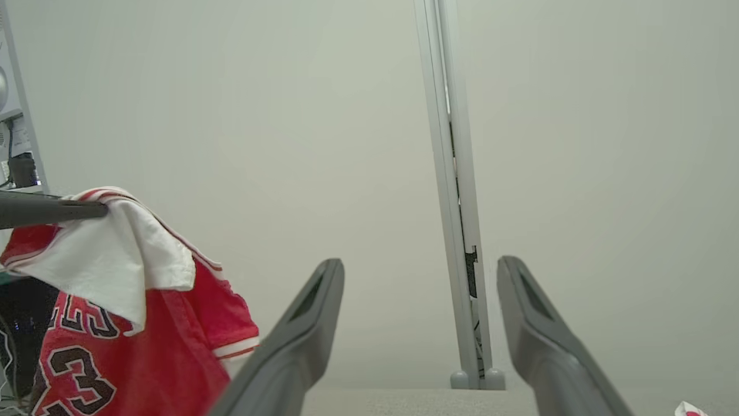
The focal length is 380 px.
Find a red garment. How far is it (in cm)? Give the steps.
Position in the image: (126, 390)
Edge pixels: (31, 397), (257, 335)
Span in pixels = √((257 − 31)² + (397 − 335)²) = 234 px
Physical span ≈ 21.5 cm
Distance = focal length × physical span / span in pixels = 380 × 21.5 / 234 = 34.9 cm
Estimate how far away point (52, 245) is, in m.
0.274
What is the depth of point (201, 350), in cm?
33.4
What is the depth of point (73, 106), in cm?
85.5
